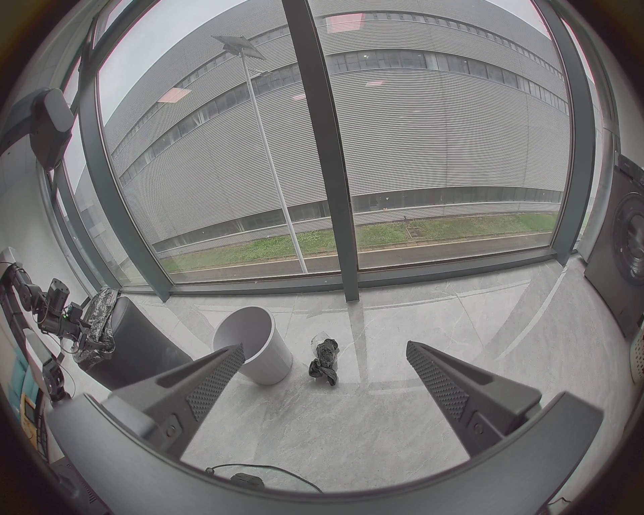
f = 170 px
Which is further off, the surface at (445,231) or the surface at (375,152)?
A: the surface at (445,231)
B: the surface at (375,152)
A
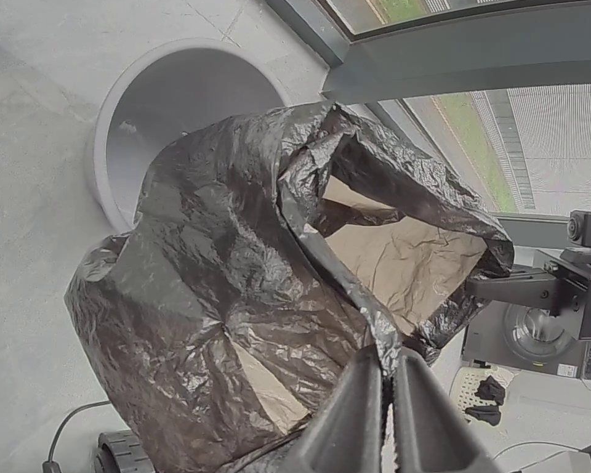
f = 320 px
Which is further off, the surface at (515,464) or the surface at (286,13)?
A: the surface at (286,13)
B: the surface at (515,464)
B
